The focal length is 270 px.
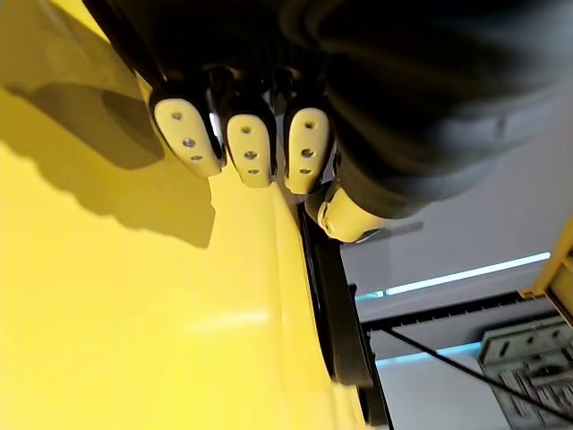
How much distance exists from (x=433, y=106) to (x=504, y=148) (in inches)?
0.88

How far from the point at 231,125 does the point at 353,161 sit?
0.133 feet

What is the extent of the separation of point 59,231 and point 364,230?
0.09m

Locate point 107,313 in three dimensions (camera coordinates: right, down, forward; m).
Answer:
(-0.049, 0.024, 0.071)

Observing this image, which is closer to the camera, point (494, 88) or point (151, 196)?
point (494, 88)

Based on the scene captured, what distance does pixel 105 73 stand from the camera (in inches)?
3.62

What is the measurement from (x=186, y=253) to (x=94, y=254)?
1.30 inches

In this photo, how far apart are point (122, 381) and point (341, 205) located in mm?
77

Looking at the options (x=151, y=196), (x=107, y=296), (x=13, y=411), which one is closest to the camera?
(x=13, y=411)

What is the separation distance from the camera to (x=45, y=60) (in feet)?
0.25

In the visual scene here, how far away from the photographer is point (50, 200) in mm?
68

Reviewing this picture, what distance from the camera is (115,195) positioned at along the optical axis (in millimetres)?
84

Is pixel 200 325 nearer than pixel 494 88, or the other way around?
pixel 494 88

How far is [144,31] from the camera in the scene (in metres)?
0.06

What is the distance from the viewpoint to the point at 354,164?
0.221 feet

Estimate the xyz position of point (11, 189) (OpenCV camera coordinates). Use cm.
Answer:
(-6.6, -0.8, 6.2)

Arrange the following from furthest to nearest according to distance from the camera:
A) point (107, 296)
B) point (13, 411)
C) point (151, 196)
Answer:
point (151, 196) → point (107, 296) → point (13, 411)

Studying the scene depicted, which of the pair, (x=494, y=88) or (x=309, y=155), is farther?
(x=309, y=155)

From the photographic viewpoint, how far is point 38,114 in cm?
7.1

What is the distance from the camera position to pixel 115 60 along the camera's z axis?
9.7cm

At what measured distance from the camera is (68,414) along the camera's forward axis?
0.176 feet

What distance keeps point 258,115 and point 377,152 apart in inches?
1.52

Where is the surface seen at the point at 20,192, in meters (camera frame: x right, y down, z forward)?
(-0.065, -0.007, 0.063)
